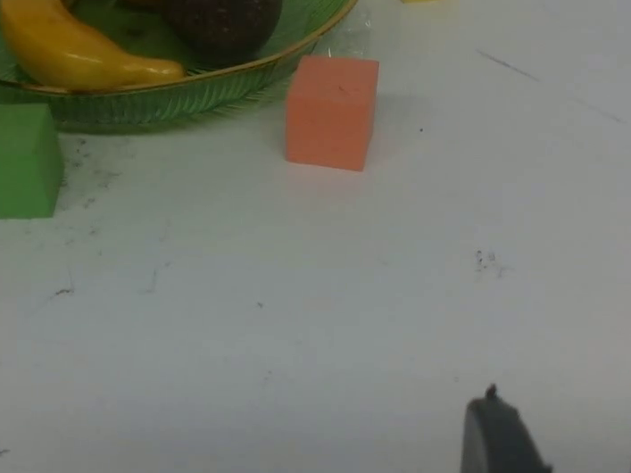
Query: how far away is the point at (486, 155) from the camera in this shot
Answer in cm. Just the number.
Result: 36.8
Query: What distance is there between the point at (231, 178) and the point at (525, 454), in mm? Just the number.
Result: 267
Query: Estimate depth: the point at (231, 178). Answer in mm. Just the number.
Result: 351
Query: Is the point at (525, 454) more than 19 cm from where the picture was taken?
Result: No
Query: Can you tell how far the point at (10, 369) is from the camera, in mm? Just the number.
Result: 271
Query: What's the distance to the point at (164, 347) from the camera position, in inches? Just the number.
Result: 11.1
